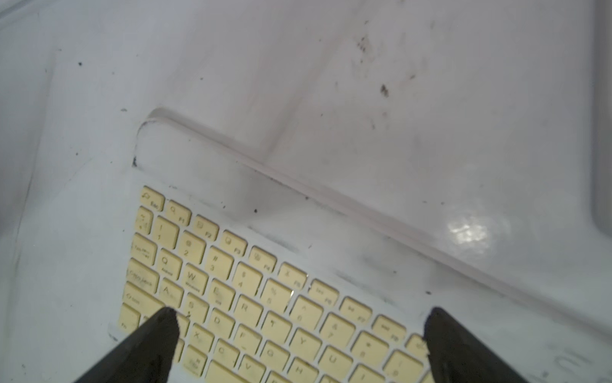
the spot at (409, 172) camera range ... 10.8cm
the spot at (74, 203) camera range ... 15.5cm
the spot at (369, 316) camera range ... 12.8cm
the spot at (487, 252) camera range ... 10.9cm
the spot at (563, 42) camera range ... 8.7cm
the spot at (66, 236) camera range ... 16.4cm
